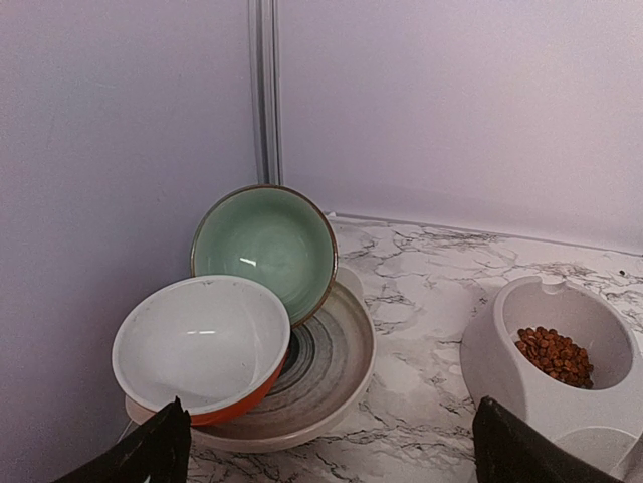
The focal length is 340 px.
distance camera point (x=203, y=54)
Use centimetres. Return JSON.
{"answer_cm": 29.6}
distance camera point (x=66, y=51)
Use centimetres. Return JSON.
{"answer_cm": 14.8}
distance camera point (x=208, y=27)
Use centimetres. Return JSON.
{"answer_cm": 29.2}
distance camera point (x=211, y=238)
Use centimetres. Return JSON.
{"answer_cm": 27.3}
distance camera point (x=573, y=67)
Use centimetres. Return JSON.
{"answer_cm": 32.2}
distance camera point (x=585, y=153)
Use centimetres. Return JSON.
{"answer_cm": 37.1}
